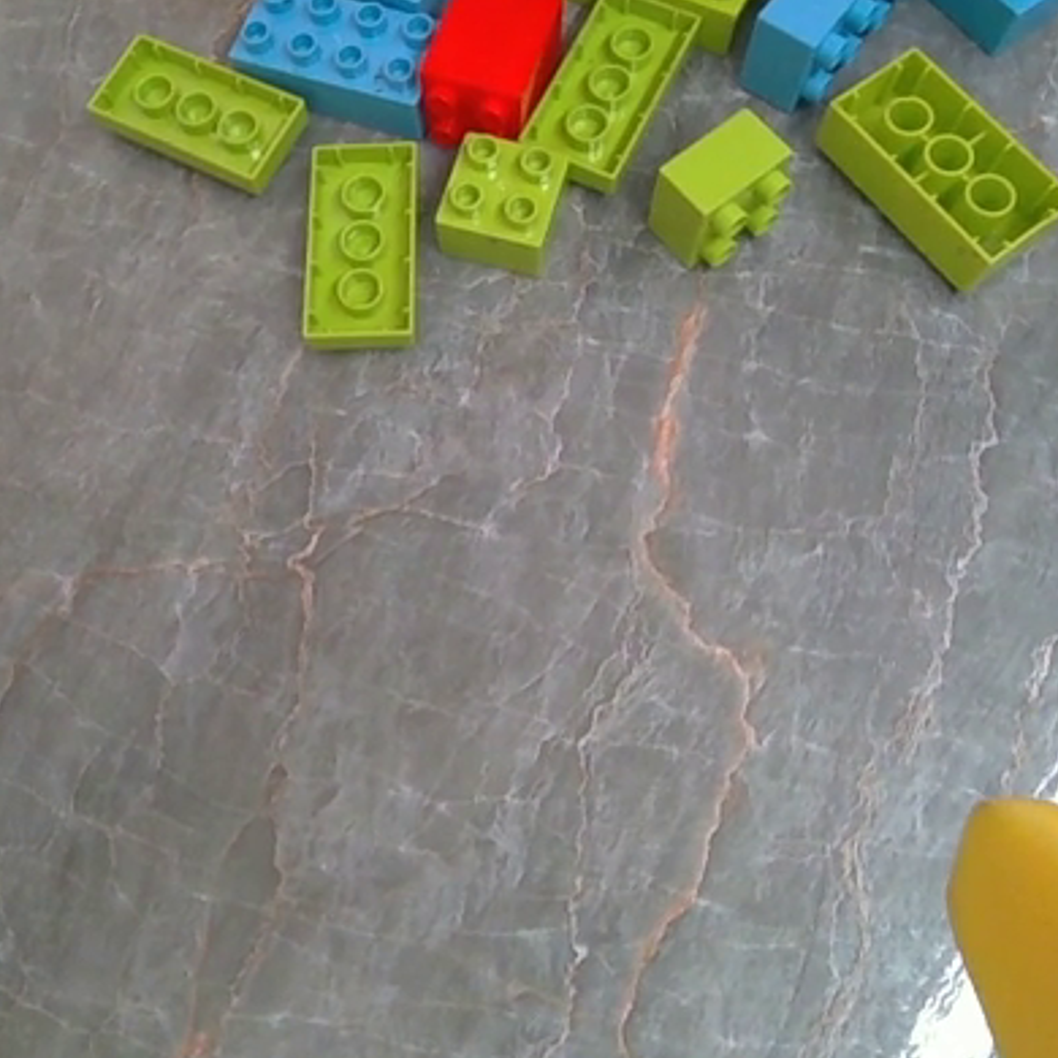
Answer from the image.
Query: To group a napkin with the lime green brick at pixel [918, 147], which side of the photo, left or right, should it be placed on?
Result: Right
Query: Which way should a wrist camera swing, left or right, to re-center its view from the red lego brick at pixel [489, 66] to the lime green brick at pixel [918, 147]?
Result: Right
